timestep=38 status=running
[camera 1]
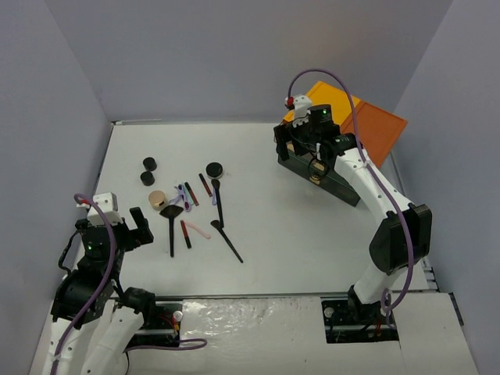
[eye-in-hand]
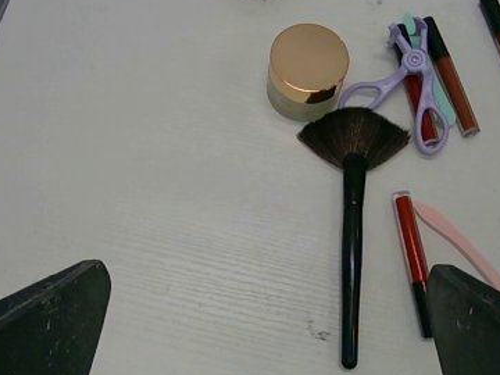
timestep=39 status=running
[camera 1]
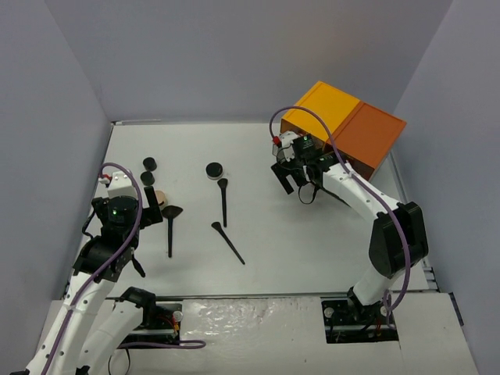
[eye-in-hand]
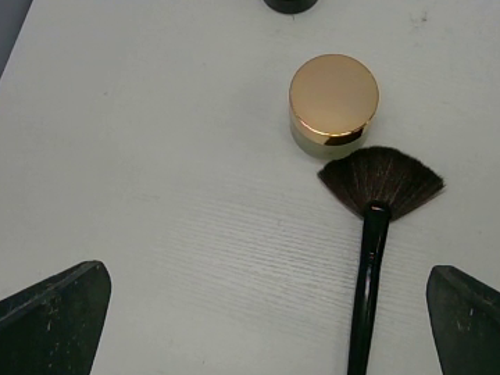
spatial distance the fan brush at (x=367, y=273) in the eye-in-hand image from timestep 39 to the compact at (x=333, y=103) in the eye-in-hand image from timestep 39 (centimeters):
11
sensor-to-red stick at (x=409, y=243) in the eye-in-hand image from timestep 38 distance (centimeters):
38
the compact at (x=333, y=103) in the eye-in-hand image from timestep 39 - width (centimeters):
5
